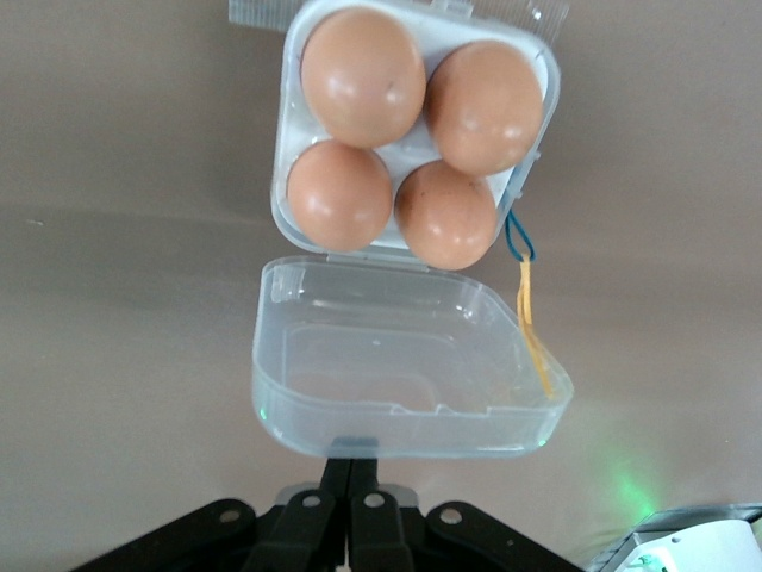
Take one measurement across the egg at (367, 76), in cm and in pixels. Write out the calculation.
Real span ≈ 4.1 cm
Edge pixels: (304, 92), (423, 62)
Apparent span = √((423 - 304)² + (92 - 62)²) = 123 px
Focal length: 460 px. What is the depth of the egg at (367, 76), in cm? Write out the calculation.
Distance = focal length · real span / apparent span = 460 · 4.1 / 123 = 15.3 cm
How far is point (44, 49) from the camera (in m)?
0.173
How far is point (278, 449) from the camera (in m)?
0.364
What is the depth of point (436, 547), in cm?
10.7
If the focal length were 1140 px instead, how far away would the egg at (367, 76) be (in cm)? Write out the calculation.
Distance = focal length · real span / apparent span = 1140 · 4.1 / 123 = 38.0 cm
